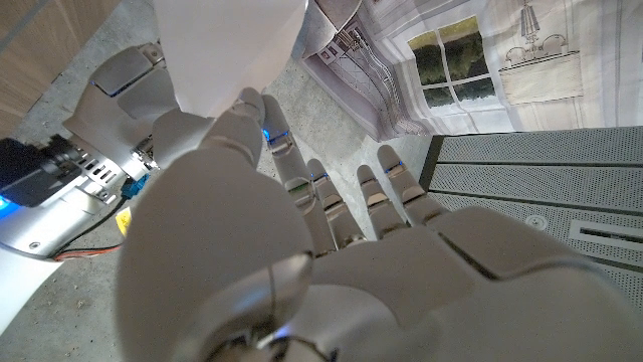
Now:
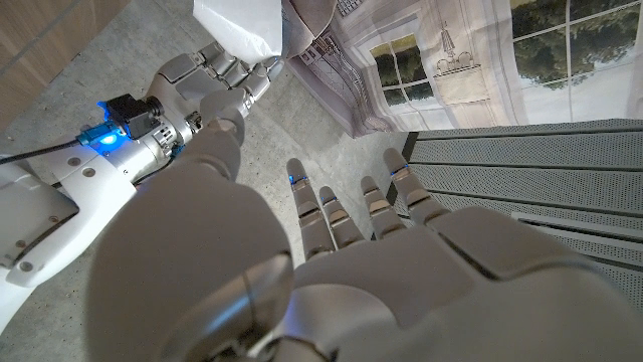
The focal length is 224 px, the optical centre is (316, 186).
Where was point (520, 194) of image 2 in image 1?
[582, 198]
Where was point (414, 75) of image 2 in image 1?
[469, 70]
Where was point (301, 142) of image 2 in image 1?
[321, 151]
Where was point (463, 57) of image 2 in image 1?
[550, 43]
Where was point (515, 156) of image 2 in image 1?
[571, 152]
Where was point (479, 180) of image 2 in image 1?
[526, 182]
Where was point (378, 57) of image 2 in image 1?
[418, 50]
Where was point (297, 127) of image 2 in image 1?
[316, 134]
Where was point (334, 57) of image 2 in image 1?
[359, 53]
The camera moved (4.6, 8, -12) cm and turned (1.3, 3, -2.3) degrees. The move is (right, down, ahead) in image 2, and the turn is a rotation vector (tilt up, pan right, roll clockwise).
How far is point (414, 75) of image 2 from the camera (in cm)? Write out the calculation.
Same point in image 1: (469, 70)
Lens distortion: small, but non-square pixels can throw off triangulation
Depth by eye ≈ 65.1 cm
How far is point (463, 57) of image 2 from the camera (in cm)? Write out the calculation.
Same point in image 1: (550, 43)
Lens distortion: small, but non-square pixels can throw off triangulation
Depth by eye ≈ 54.0 cm
